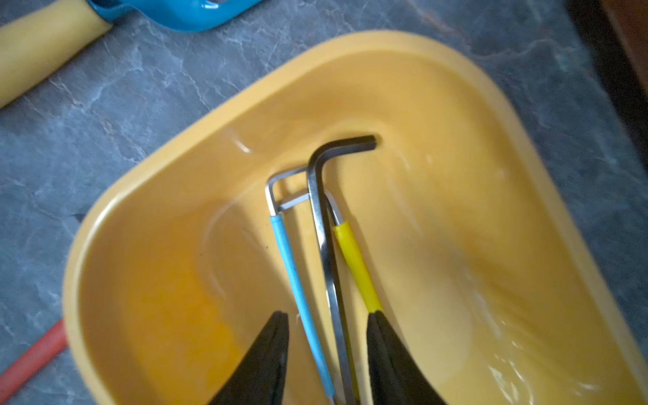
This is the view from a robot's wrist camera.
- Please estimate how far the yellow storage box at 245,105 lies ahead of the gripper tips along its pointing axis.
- 0.010 metres.
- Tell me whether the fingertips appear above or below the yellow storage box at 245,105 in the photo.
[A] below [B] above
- A
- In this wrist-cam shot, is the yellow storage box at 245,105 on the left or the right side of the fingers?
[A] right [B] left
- B
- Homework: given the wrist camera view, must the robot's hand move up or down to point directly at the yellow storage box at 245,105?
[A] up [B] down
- A
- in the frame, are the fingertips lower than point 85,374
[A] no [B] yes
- A
